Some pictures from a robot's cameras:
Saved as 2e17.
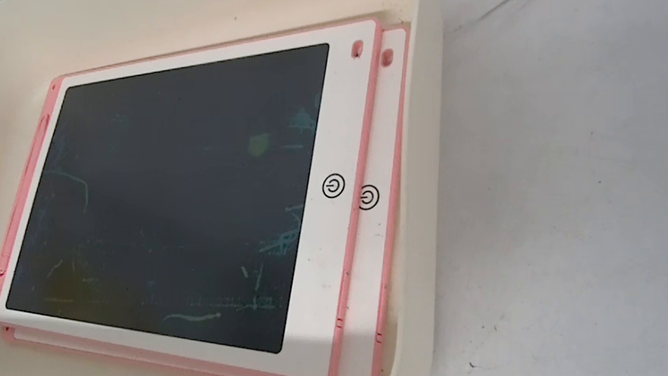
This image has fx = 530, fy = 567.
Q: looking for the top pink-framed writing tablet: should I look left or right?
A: left
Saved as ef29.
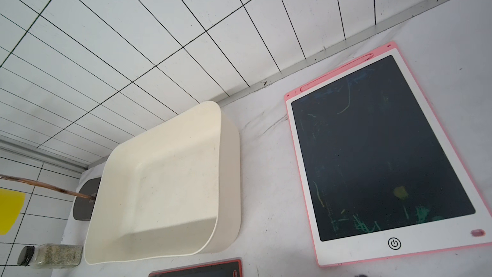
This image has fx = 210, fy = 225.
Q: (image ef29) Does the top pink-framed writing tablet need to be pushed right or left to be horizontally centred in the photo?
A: left
